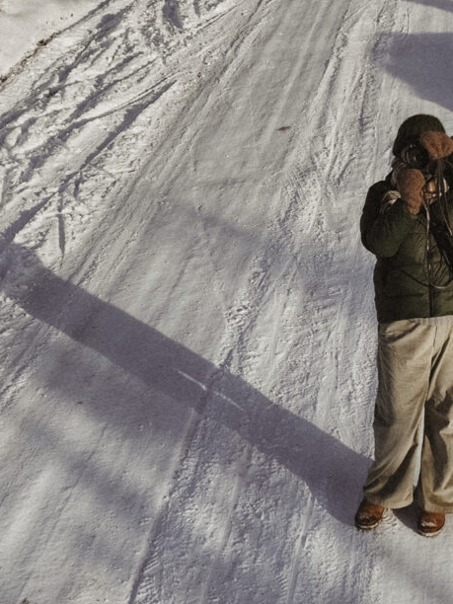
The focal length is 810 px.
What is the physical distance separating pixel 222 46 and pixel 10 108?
2.38 metres

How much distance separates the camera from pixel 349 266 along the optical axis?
5248 mm

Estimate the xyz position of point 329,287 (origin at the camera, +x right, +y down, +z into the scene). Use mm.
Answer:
(649, -90, 5095)

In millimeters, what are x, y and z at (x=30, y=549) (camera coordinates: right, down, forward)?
(-851, 1080, 3658)

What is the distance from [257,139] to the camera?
268 inches

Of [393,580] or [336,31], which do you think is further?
[336,31]

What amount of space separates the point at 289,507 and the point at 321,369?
0.97 metres

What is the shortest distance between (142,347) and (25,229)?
163 centimetres

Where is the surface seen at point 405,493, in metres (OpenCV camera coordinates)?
(0.78, 0.84, 3.50)

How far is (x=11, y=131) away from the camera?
7186 mm

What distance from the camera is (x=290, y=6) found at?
378 inches

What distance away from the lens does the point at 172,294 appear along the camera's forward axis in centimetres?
521

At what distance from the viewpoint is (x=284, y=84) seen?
773 cm

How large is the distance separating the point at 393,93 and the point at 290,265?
280cm

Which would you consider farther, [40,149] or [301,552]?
[40,149]

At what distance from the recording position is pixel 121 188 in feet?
20.8

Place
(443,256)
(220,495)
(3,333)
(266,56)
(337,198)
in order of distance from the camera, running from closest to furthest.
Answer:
1. (443,256)
2. (220,495)
3. (3,333)
4. (337,198)
5. (266,56)

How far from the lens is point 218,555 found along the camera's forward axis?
3.53 metres

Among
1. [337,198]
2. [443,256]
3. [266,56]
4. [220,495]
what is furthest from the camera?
[266,56]

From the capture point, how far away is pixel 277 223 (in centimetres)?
572

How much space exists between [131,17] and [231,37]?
1.45 metres

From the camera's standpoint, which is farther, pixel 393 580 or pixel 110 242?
pixel 110 242

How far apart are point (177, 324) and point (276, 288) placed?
0.67 m
